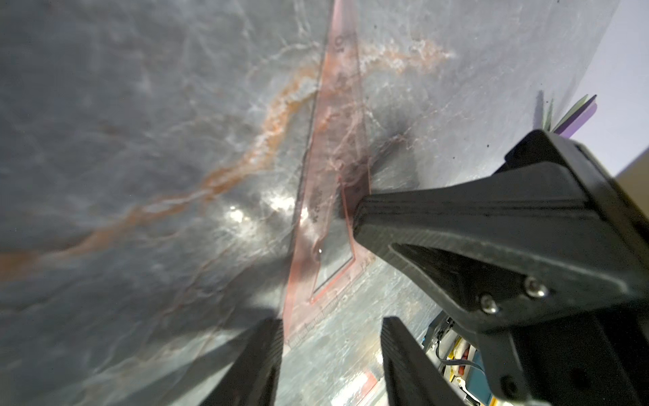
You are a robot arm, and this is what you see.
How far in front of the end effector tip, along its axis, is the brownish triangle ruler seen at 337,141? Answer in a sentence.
Looking down the gripper's axis, the fingertips are behind the brownish triangle ruler seen at 337,141 by 0.018 metres.
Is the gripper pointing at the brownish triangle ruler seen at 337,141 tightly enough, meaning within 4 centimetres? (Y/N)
N.
